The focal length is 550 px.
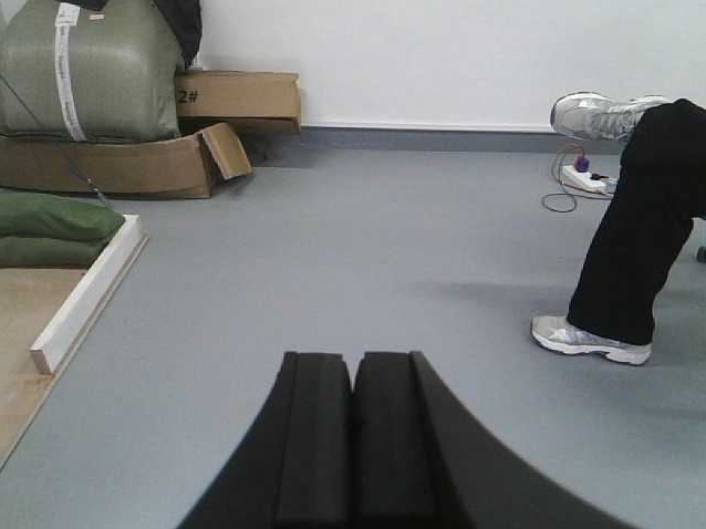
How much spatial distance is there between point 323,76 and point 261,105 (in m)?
0.388

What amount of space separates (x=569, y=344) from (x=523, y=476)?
1.469m

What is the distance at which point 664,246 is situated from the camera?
1.243 meters

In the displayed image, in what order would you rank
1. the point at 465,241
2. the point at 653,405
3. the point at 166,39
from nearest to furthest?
the point at 653,405
the point at 465,241
the point at 166,39

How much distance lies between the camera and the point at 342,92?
2.493 m

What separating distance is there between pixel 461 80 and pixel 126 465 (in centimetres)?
202.2

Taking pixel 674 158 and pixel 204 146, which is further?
pixel 204 146

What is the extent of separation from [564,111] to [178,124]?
5.121 feet

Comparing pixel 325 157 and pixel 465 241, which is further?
pixel 325 157

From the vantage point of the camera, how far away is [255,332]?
1513mm

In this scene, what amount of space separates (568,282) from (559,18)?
1.218m

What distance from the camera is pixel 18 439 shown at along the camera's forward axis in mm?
1198

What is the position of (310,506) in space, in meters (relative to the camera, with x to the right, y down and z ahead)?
(-0.006, 0.037, 0.085)

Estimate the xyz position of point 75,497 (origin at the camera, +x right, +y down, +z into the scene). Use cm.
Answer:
(-54.2, 45.6, 109.6)

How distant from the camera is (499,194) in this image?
2.261m

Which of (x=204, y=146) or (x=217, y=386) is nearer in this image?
(x=217, y=386)

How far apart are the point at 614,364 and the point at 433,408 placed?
4.930 ft

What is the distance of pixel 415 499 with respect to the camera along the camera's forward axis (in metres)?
0.094

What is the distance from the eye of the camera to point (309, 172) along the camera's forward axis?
2.408 m

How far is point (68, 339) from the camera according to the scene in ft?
4.648

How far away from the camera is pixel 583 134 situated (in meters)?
1.266

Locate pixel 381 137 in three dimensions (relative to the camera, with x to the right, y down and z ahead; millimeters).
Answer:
(134, -605, 2604)

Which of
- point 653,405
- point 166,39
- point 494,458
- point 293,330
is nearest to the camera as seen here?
point 494,458
